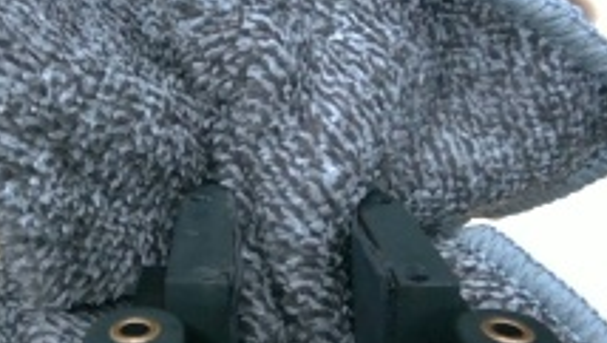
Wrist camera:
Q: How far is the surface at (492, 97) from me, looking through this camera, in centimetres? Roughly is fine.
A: 10 centimetres
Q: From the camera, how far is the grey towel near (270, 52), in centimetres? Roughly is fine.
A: 9 centimetres
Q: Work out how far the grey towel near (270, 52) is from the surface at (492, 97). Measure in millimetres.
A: 35 millimetres
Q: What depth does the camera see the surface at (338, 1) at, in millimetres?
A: 93 millimetres
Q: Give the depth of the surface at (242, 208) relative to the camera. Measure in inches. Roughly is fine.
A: 4 inches
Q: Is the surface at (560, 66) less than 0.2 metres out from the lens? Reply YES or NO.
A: YES
